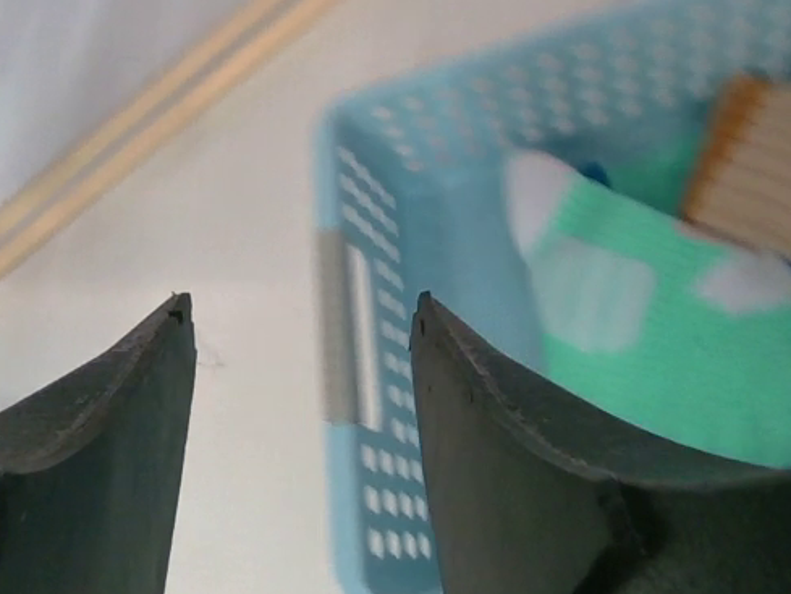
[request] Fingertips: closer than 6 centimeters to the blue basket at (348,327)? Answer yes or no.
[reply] No.
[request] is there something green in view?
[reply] yes, there is
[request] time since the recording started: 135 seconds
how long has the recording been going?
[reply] 135 seconds
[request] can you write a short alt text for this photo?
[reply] a blurry close-up of dark gripper fingers at the edge of a blue basket on a pale surface.
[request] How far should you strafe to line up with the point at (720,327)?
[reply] Roughly 15.3 centimeters to the right for the point at (720,327).
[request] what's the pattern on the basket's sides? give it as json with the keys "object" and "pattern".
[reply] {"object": "basket", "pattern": "rows of small holes"}
